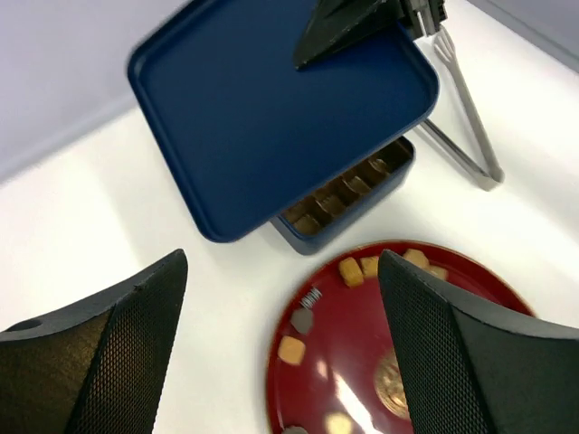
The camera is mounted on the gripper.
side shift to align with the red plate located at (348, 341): 68 millimetres to the right.
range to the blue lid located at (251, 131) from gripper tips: 139 millimetres.
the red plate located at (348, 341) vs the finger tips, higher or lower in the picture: Lower.
